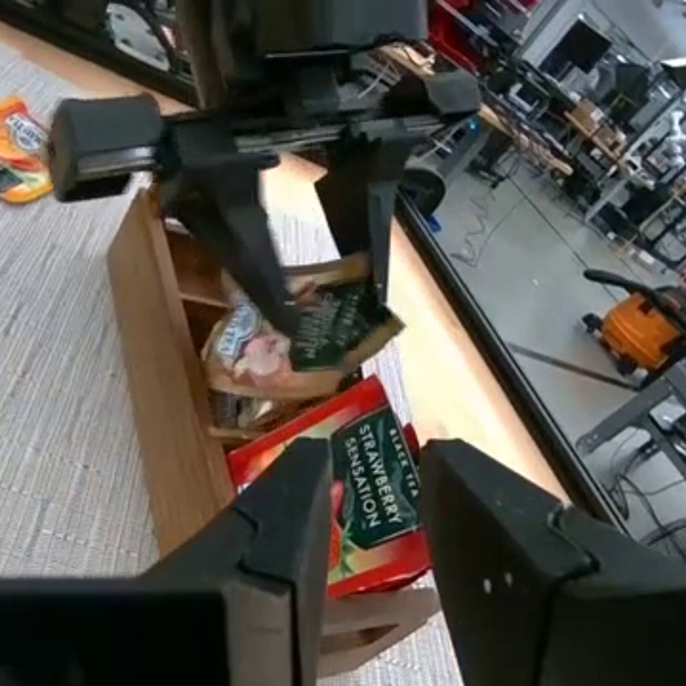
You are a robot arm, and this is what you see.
The off-center distance of the dark green-and-pale tea sachet at (317, 328) from the gripper centerline is 0.4 inches to the left.
In the gripper's forward direction, the gap from the tips to the dark green-and-pale tea sachet at (317, 328) measures 5.1 inches.
